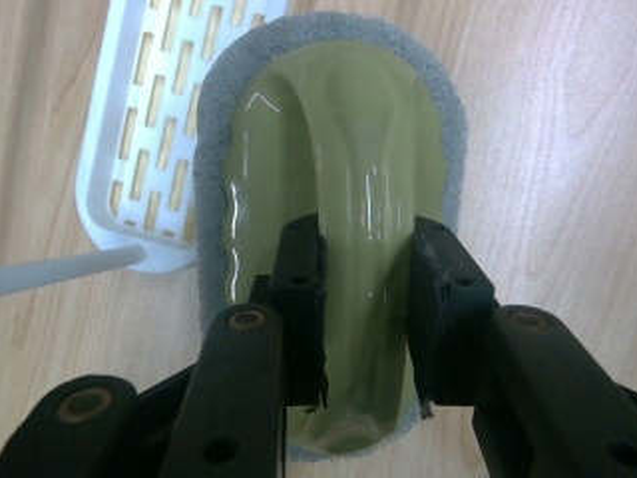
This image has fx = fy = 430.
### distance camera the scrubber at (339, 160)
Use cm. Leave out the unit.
9.4

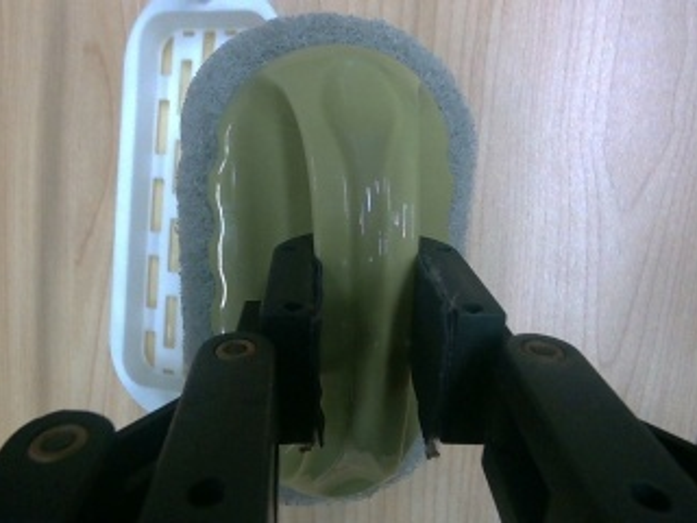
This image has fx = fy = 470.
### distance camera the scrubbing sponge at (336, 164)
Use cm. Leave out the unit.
9.5

